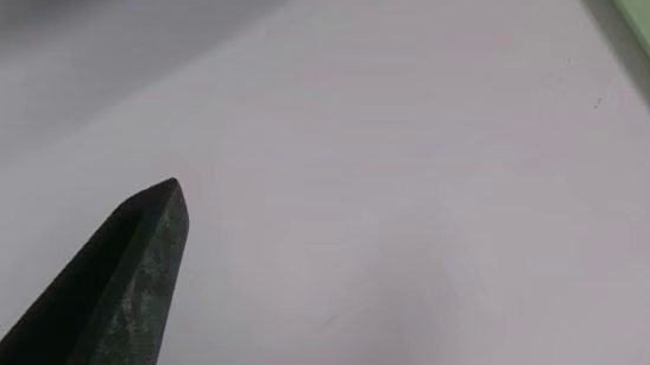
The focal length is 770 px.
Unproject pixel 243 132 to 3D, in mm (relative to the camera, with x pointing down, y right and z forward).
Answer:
(-20, -32, 316)

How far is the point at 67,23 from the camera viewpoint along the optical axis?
356 mm

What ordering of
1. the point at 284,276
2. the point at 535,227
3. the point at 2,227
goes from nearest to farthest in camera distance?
the point at 535,227
the point at 284,276
the point at 2,227

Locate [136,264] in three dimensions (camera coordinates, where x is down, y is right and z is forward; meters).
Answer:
(0.011, -0.024, 0.102)

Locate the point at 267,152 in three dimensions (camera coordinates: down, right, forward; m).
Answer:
(-0.011, -0.021, 0.310)

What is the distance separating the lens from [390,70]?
0.302m

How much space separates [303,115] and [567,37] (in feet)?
0.348

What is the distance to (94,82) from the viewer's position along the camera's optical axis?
0.344 meters

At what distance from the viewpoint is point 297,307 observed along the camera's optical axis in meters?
0.291

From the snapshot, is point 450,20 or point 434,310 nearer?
point 434,310

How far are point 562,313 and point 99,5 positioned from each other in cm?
23.7

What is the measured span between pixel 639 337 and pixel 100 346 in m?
0.212

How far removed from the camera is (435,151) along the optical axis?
288 mm

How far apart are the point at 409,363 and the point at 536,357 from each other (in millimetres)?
46

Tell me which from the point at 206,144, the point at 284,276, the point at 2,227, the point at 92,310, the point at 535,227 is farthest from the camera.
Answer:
the point at 2,227

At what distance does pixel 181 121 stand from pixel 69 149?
0.052 m

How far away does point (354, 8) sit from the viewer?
1.028 feet

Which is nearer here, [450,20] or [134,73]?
[450,20]

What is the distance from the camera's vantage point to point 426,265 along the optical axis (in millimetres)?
279

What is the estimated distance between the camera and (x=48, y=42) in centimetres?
35.7

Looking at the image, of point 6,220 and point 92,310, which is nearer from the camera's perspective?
point 92,310

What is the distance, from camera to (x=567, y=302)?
0.260 metres

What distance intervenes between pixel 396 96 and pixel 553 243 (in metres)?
0.083
